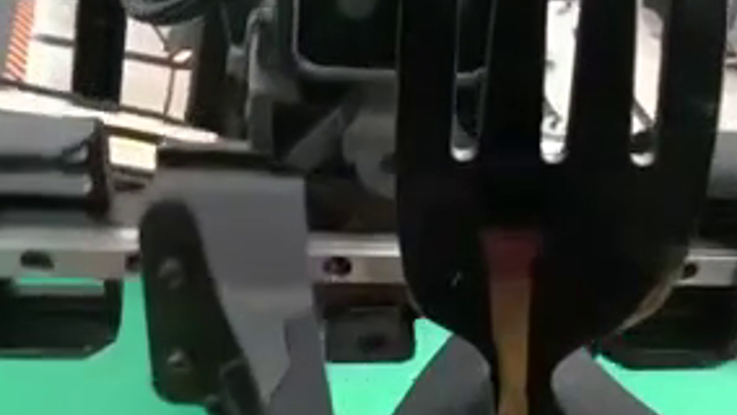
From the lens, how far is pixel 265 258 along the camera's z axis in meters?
0.160

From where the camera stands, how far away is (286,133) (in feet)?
0.664

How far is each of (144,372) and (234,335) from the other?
31.2 centimetres

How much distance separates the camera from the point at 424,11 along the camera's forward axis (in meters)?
0.089

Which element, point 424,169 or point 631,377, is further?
point 631,377

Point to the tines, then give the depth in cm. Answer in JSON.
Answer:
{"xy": [515, 66], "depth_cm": 9.1}

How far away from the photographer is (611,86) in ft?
0.289

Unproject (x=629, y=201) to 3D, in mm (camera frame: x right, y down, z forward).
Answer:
(28, -1, 90)

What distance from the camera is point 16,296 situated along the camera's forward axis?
0.175 metres

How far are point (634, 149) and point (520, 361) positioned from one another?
2.6cm

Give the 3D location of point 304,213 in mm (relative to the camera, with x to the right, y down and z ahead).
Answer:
(-12, 1, 166)

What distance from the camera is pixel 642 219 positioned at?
90mm

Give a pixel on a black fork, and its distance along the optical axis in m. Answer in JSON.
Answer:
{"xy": [533, 19], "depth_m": 0.090}

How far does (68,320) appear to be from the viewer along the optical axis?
183 mm

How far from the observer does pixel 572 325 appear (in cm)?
9.4

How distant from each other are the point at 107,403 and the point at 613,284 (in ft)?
1.248

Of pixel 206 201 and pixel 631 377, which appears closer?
pixel 206 201

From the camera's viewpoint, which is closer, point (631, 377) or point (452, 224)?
point (452, 224)
